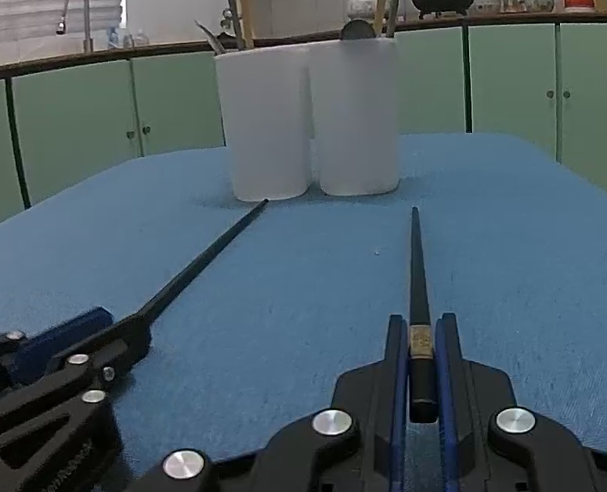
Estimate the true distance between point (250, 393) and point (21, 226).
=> 0.38 metres.
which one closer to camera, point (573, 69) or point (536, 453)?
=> Point (536, 453).
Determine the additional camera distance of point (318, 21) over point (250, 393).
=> 2.54 metres.
